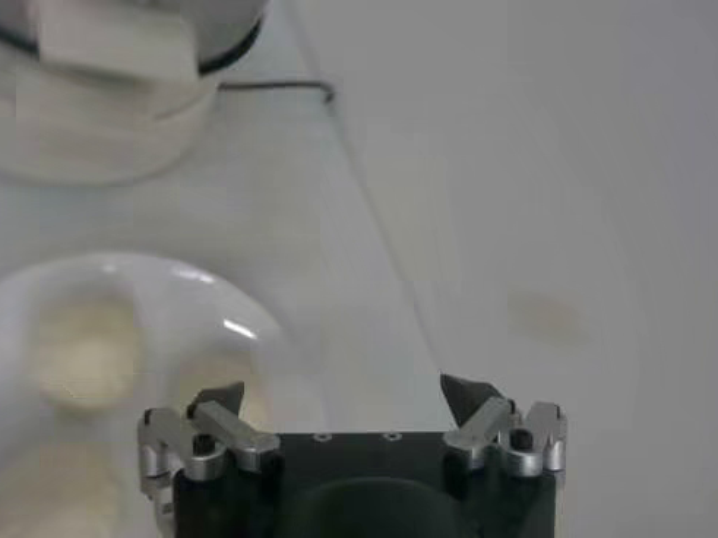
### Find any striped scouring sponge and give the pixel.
I can't tell, because I don't see any striped scouring sponge.

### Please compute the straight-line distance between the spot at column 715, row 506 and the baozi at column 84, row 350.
The straight-line distance between the spot at column 715, row 506 and the baozi at column 84, row 350 is 51.8cm.

